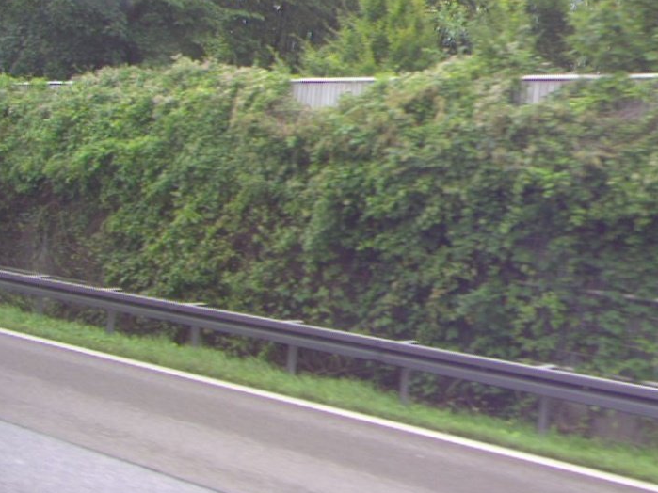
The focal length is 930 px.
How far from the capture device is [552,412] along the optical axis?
12176 millimetres

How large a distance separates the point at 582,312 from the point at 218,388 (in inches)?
183

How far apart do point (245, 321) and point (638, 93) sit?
595cm

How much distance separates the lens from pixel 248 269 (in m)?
15.6

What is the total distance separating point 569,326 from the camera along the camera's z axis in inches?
469

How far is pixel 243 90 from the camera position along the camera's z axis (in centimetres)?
1605

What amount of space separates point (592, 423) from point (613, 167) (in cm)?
321

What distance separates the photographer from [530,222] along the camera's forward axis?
11760mm

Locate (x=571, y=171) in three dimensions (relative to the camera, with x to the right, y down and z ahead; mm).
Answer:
(2990, -908, 11226)

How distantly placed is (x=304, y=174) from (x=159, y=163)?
3.22 m

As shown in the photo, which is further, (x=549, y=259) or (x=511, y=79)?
(x=511, y=79)

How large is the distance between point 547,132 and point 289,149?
4.52 m

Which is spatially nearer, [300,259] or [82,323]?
[300,259]

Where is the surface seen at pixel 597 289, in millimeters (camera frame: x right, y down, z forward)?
(3423, 520, 11543)

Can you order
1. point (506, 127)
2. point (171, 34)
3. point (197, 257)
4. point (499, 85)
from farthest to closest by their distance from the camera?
point (171, 34) > point (197, 257) > point (499, 85) > point (506, 127)

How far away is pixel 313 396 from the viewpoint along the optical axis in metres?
11.4

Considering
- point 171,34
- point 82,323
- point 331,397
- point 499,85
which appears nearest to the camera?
point 331,397

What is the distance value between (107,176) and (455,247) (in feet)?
23.9

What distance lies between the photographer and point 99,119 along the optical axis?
18.1m

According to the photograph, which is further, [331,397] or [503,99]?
[503,99]

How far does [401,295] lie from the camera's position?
1329 cm

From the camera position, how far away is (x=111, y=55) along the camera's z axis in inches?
958

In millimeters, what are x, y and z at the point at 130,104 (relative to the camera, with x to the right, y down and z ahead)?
(-3351, -2385, 17759)
